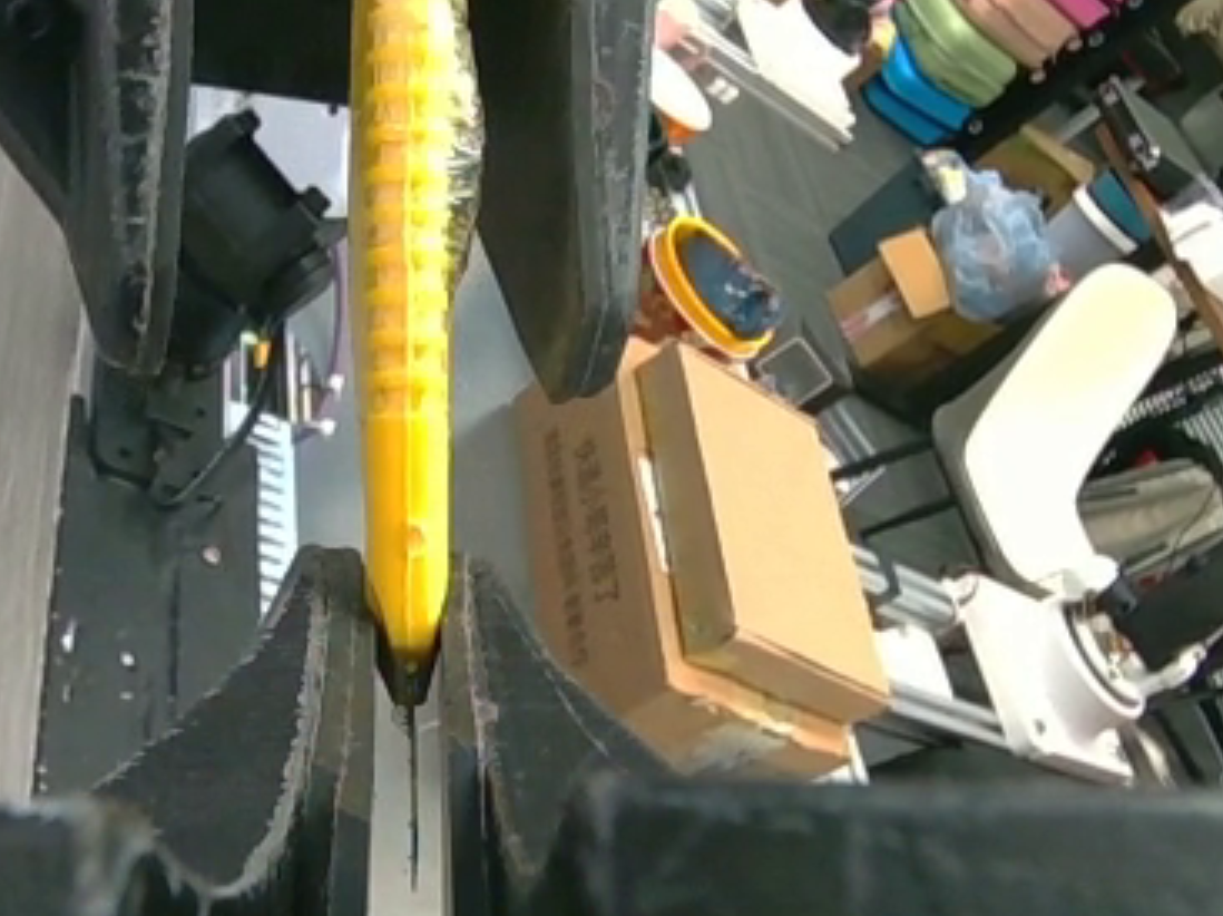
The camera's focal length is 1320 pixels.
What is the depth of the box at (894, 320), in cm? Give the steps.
Real size ≈ 30.0 cm
Edges: (851, 353), (945, 284)
Size in pixels = √((945 − 851)² + (353 − 284)²) = 117 px
Depth = focal length × real size / size in pixels = 1320 × 30.0 / 117 = 338.5 cm
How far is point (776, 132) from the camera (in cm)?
412.3
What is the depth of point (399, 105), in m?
0.123
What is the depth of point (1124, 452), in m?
3.989
